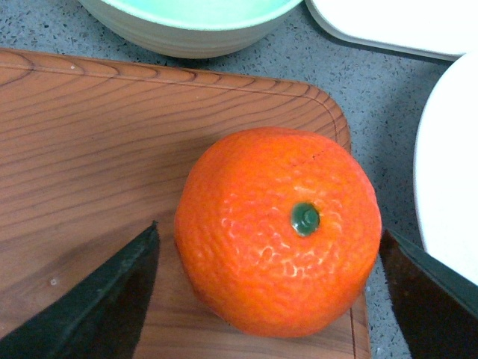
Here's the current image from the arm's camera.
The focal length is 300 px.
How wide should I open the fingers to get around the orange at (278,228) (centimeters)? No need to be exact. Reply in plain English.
The orange at (278,228) is roughly 6 cm across.
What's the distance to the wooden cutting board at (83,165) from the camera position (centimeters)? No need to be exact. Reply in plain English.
The distance from the camera to the wooden cutting board at (83,165) is 14 cm.
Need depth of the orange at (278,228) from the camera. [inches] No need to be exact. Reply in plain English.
From the viewpoint of this photo, the orange at (278,228) is 3 in away.
